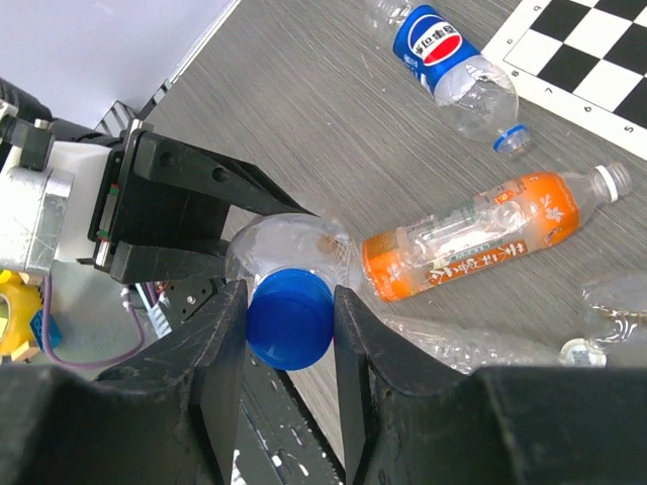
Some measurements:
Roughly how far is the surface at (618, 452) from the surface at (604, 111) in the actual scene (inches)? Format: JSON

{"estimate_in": 17.4}

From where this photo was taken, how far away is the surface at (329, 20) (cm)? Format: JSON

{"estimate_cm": 54.7}

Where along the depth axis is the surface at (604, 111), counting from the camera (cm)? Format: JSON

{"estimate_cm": 39.0}

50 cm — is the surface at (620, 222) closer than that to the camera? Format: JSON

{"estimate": true}

